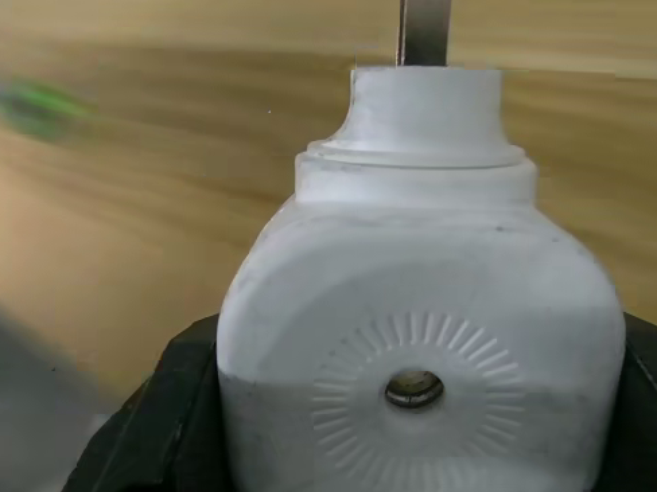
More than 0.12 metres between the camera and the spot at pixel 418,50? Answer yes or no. No.
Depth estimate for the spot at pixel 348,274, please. 0.067 metres.
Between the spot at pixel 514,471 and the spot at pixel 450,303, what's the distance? 0.028 metres.
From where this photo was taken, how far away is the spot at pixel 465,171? 0.070 metres.
